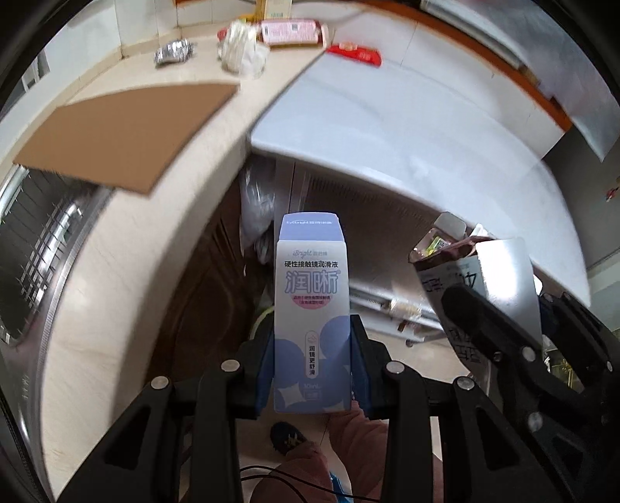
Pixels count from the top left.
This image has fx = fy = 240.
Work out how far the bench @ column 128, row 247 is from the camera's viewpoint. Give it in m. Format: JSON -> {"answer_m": 0.121}
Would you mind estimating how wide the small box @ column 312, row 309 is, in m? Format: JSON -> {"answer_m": 0.032}
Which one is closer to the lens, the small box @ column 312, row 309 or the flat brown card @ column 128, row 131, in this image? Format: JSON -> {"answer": "small box"}
